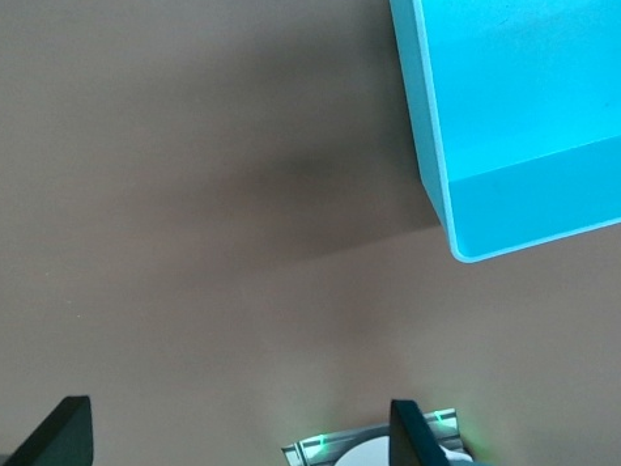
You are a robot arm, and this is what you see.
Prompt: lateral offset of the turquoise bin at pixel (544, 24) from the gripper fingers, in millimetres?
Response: The left/right displacement of the turquoise bin at pixel (544, 24) relative to the tool tip is 204 millimetres right.

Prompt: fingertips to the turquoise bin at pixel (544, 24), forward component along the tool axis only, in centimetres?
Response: Looking down the gripper's axis, the fingertips are behind the turquoise bin at pixel (544, 24) by 21.8 centimetres.

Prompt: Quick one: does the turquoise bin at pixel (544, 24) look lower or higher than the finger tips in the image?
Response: In the image, the turquoise bin at pixel (544, 24) appears higher than the finger tips.

